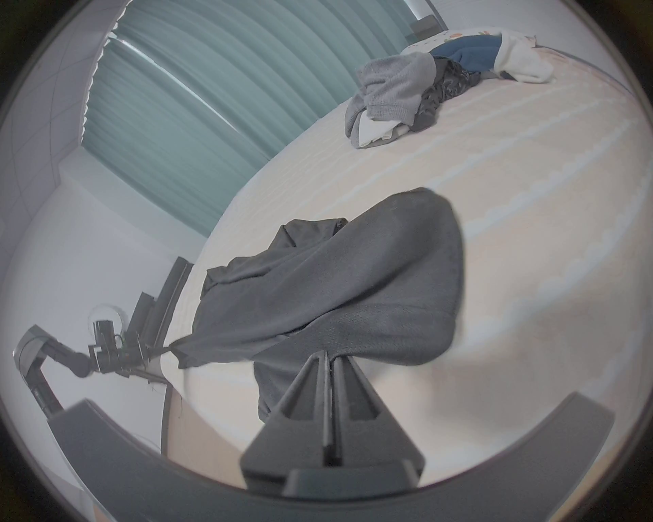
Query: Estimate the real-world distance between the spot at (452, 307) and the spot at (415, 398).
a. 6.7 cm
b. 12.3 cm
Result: a
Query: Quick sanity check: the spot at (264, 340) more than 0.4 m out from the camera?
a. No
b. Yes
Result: a
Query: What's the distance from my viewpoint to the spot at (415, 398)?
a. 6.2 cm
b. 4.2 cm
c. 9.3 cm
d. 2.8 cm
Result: c
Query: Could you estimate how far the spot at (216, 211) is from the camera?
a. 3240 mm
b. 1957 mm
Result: b
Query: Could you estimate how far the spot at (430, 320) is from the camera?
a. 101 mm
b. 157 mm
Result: a
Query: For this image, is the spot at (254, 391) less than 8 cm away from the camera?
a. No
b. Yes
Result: a
